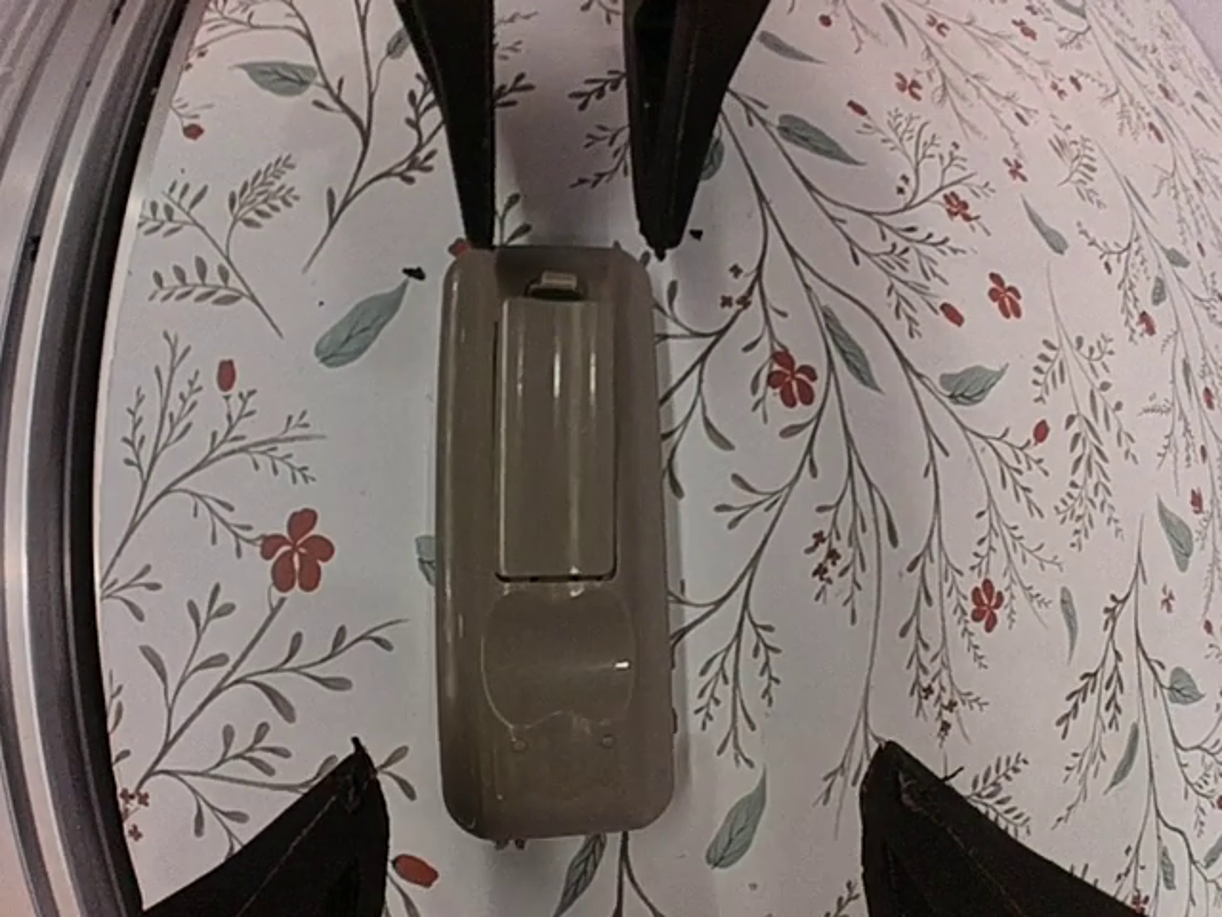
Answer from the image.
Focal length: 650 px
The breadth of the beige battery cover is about 47 mm.
